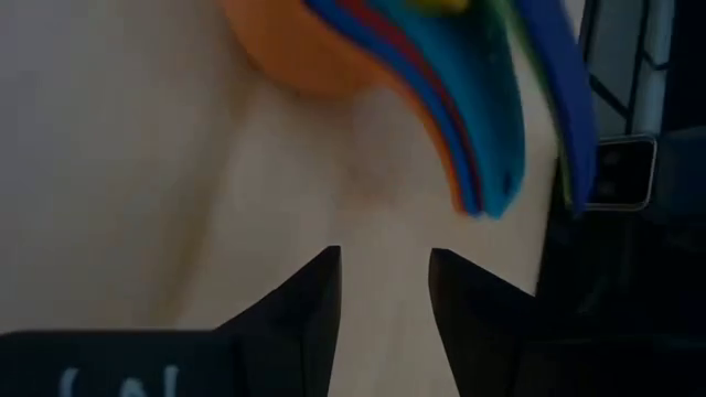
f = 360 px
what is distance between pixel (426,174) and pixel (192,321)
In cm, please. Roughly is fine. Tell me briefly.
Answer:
I get 13 cm.
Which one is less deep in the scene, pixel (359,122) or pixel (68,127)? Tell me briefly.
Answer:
Pixel (68,127) is the nearer one.
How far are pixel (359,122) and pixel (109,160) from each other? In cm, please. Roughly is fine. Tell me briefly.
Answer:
Estimated: 10 cm.
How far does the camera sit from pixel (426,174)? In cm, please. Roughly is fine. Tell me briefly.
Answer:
Close to 19 cm.
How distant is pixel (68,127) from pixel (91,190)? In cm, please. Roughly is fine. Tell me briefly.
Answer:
Roughly 2 cm.
